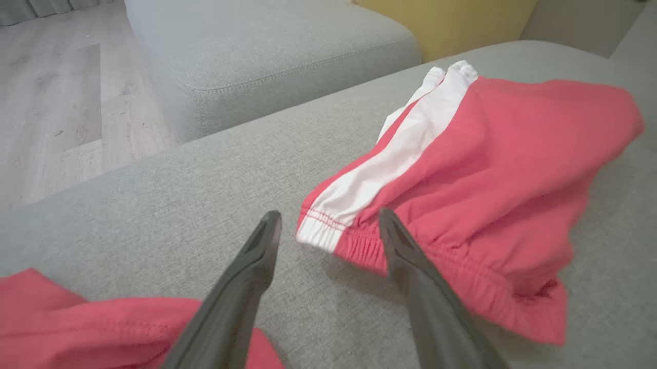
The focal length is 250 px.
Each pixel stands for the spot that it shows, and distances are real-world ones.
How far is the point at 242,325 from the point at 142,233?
0.476 ft

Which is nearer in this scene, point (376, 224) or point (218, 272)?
point (376, 224)

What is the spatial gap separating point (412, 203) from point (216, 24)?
1.946 feet

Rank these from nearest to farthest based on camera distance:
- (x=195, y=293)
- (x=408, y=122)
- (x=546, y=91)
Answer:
(x=195, y=293) → (x=408, y=122) → (x=546, y=91)

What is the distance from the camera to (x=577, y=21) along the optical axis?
58.3cm

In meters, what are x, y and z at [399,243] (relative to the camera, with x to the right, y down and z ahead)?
(0.024, 0.016, 0.085)

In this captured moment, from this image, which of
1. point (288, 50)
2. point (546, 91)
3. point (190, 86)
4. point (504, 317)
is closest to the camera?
point (504, 317)

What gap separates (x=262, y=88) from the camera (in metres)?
0.423

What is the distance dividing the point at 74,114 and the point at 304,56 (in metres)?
1.106

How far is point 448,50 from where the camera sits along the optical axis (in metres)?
0.594

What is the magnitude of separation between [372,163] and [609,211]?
0.592 feet

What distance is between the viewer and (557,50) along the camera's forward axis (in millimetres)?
419

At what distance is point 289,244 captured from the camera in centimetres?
15.5

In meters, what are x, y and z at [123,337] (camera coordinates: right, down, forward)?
(-0.079, 0.055, 0.093)

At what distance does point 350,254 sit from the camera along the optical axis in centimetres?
11.7

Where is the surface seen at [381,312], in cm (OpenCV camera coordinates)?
(2.7, 6.0, 12.8)

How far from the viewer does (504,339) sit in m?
0.120

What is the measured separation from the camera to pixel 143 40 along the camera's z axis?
0.609 m

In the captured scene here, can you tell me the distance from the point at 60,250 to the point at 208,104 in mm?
303

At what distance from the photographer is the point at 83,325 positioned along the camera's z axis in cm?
9.1

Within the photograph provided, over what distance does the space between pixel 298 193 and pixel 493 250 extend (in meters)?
0.122

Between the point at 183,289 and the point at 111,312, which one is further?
the point at 183,289

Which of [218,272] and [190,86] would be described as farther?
[190,86]
